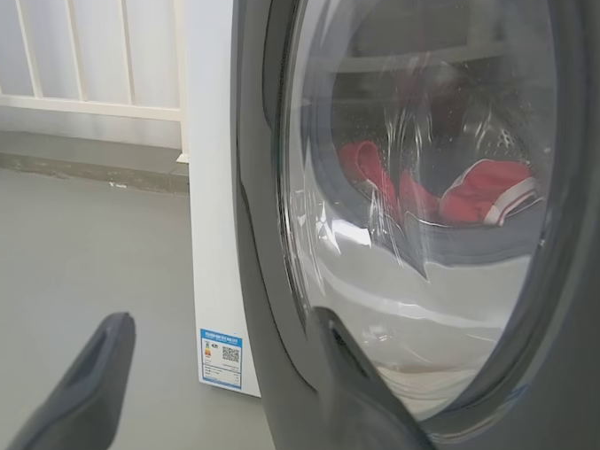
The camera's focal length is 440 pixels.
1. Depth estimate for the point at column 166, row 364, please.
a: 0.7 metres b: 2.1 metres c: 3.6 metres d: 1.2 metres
a
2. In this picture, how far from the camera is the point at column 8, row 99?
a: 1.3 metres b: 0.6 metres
a
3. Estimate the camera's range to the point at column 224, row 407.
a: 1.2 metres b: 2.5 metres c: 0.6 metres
c
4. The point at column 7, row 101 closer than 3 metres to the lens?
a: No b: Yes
b
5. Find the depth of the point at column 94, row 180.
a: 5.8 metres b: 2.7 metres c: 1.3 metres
c
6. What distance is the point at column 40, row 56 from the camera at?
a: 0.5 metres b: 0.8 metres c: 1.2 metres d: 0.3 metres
c
